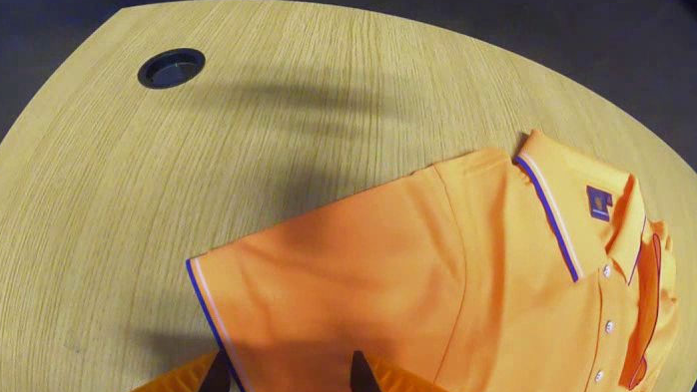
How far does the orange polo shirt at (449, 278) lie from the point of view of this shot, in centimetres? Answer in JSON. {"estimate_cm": 16.5}
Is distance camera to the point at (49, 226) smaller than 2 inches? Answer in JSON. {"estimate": false}
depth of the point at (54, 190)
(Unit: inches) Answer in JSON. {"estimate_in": 5.5}
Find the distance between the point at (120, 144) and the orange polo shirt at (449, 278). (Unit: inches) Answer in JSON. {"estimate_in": 8.6}
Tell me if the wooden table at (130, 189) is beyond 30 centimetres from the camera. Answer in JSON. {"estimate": false}
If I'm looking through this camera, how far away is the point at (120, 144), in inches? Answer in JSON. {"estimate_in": 6.4}
